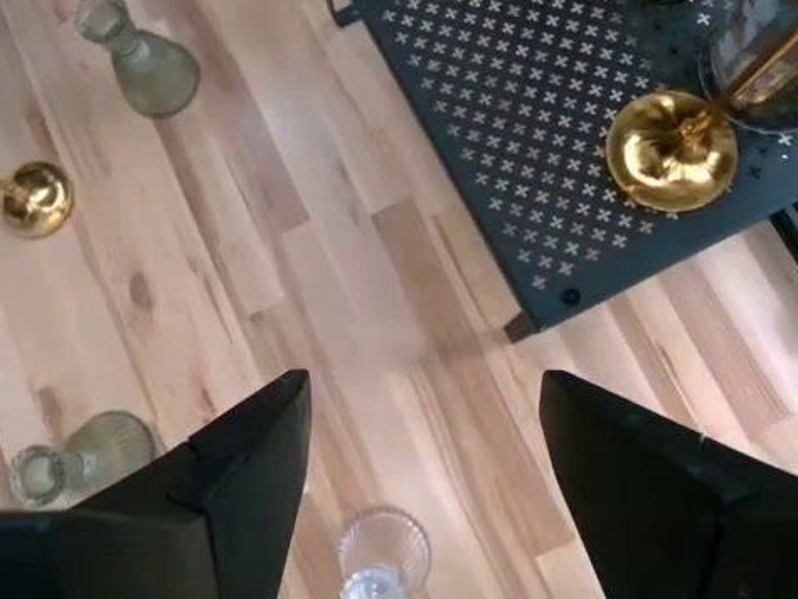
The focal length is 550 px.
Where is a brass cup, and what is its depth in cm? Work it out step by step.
Pixel: (670, 169)
Opposite edges: (606, 151), (736, 151)
Apparent size = 736 - 606 = 130 px
True size: about 6.5 cm
Distance = focal length * true size / apparent size = 550 * 6.5 / 130 = 27.5 cm
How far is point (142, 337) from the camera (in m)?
0.449
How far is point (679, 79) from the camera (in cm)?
29.9
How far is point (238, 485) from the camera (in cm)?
6.5
